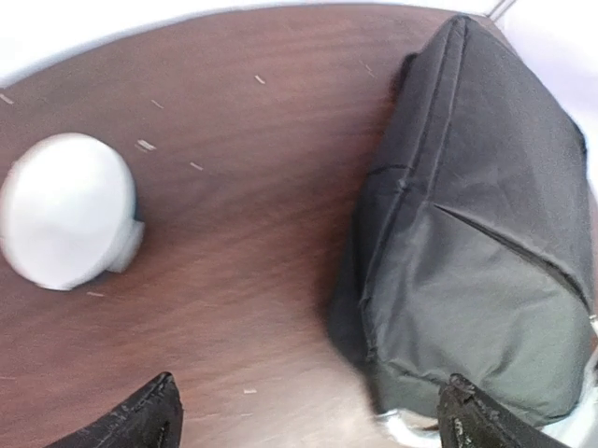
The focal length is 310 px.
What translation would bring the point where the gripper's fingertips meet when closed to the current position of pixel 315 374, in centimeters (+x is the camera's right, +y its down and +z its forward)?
(0.6, 6.9, 16.0)

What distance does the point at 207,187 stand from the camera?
269 mm

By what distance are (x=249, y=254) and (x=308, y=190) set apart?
82 mm

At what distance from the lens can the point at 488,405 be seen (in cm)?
6.7

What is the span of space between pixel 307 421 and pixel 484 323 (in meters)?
0.167

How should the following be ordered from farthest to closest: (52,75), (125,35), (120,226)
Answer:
(125,35), (52,75), (120,226)

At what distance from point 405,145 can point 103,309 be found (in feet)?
0.902

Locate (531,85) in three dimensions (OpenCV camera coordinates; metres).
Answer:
(0.248, -0.164, 0.260)

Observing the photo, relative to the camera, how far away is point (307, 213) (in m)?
0.287

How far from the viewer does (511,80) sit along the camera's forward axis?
250 millimetres

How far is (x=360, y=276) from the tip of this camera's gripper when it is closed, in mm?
118

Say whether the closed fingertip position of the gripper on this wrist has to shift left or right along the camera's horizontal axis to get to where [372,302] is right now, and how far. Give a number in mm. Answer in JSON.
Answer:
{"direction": "right", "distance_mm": 39}

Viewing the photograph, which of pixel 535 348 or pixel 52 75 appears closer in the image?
pixel 535 348

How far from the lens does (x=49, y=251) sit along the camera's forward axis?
0.537 ft

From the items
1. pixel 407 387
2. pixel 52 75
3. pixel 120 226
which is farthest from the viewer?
pixel 52 75

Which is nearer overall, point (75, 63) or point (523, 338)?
point (523, 338)

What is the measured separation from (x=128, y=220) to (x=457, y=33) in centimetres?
36.0

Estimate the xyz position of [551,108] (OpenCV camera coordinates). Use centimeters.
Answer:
(27.4, -14.0, 25.9)

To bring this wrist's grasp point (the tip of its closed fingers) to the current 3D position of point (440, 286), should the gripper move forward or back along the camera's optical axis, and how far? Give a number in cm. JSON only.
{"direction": "forward", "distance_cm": 9.7}

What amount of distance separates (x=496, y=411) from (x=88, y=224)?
0.764ft

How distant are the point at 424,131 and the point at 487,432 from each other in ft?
0.685

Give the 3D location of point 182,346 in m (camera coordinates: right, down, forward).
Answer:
(-0.101, 0.092, 0.231)

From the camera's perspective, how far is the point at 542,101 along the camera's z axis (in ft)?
0.840

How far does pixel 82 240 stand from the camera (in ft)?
0.566

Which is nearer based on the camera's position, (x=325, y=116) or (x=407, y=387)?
(x=407, y=387)

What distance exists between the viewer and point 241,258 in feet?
0.859

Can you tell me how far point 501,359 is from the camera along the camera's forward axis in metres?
0.196
